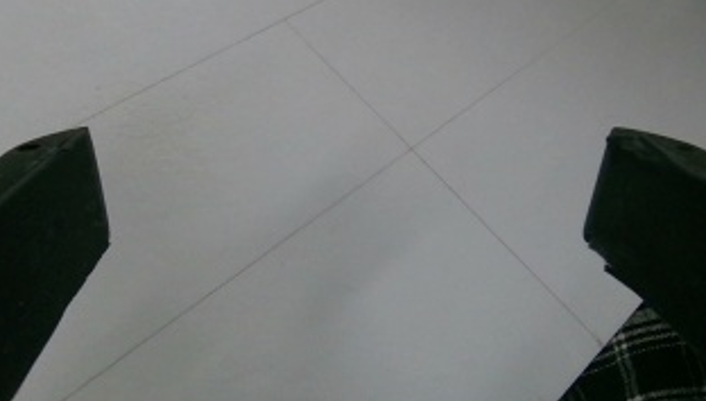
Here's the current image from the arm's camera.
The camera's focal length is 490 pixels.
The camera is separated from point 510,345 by 8 inches.
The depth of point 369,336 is 7 inches.
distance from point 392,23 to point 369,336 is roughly 6 inches
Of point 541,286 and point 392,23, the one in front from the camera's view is point 541,286.
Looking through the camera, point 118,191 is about 7 inches away.
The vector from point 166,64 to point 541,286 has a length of 7 inches.
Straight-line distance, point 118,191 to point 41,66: 3 inches.
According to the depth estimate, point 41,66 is 8 inches from the camera.
